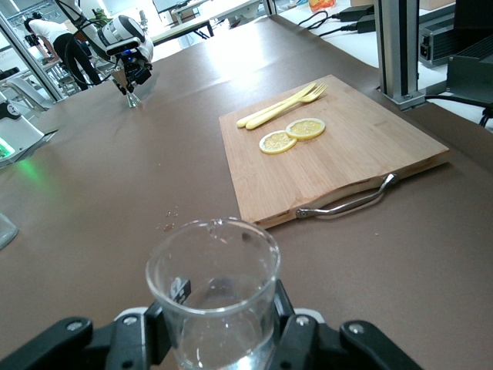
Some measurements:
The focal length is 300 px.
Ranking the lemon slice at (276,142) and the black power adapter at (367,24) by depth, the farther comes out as the black power adapter.
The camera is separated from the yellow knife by 20.3 in.
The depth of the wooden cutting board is 14.8 in.
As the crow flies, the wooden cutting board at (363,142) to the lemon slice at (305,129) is 3.5 in.
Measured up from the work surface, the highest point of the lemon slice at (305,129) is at 1.0 in.
